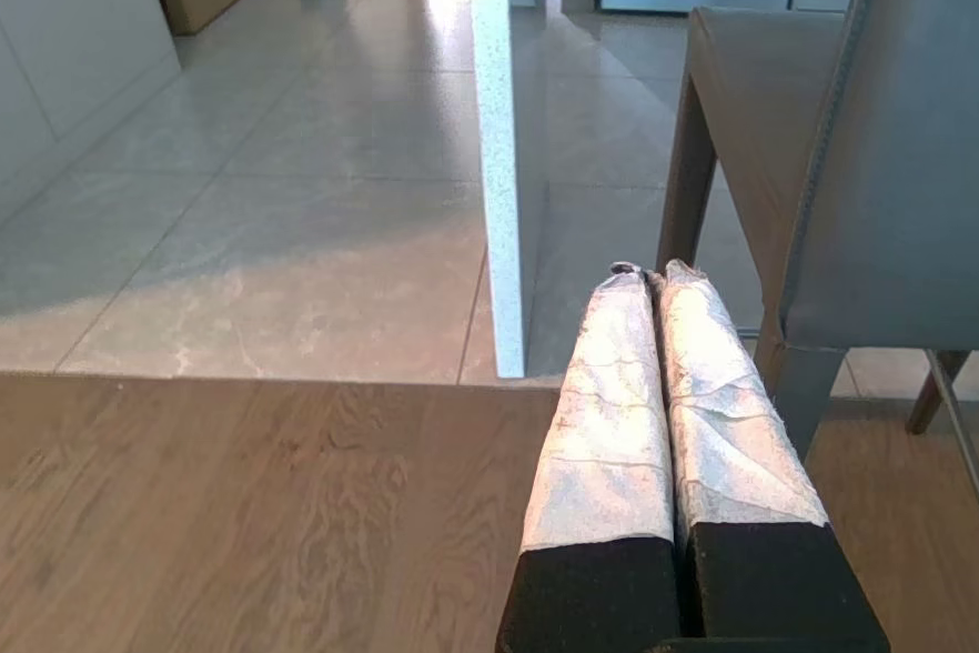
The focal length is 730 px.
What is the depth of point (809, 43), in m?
0.611
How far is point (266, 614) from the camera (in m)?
0.822
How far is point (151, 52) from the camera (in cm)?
178.2
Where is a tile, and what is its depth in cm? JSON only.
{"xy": [305, 282], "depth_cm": 125.4}
